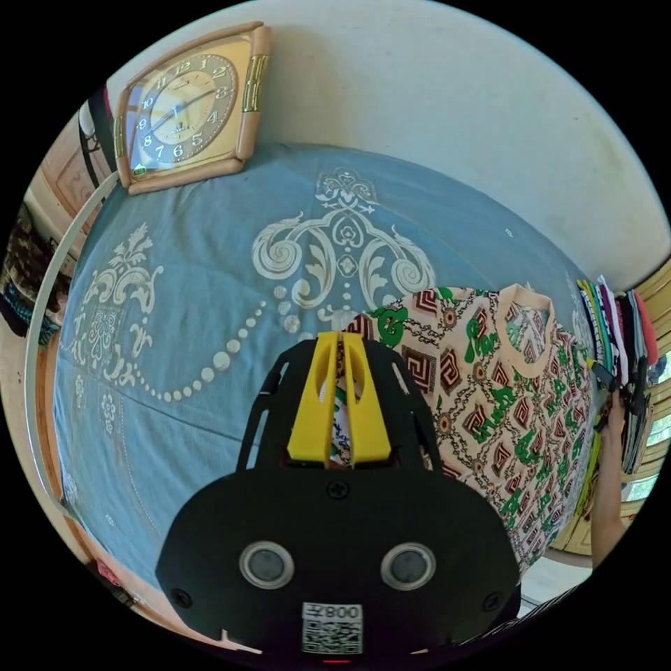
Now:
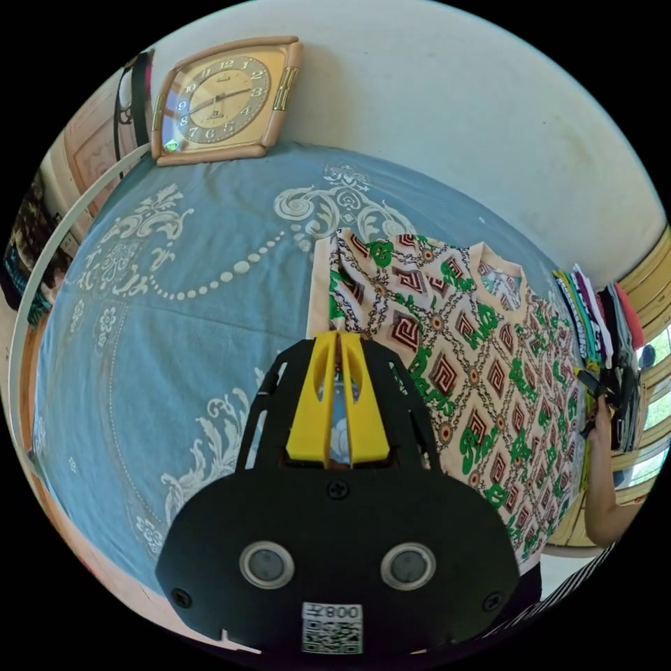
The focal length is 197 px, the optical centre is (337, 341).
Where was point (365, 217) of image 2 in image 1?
[369, 261]
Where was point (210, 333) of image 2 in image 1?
[205, 441]
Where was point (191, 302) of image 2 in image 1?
[179, 405]
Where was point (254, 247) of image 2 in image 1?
[233, 328]
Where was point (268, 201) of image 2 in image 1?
[246, 248]
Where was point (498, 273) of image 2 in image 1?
[526, 312]
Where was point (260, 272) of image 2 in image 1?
[242, 370]
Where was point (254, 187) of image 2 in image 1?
[228, 225]
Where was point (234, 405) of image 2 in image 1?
hidden
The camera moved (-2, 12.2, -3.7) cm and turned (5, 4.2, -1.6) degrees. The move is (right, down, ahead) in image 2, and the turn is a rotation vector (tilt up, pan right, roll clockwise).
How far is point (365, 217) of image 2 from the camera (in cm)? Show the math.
Match in image 1: (369, 261)
Lens distortion: too large to triangulate
Depth by eye ≈ 28.1 cm
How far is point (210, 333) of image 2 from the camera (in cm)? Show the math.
Match in image 1: (205, 441)
Lens distortion: too large to triangulate
Depth by eye ≈ 17.9 cm
